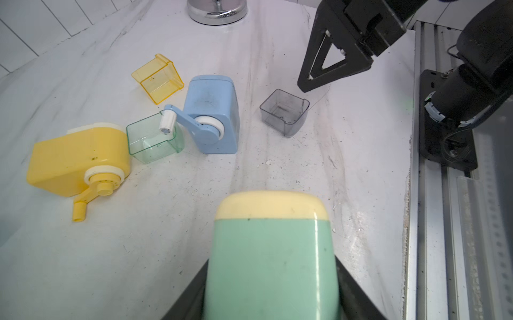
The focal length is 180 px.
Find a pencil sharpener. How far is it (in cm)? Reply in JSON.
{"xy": [273, 255], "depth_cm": 6.5}
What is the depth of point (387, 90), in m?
0.325
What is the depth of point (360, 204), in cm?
22.4
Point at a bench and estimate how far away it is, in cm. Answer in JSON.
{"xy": [291, 171], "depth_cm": 24.3}
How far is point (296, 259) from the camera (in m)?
0.065
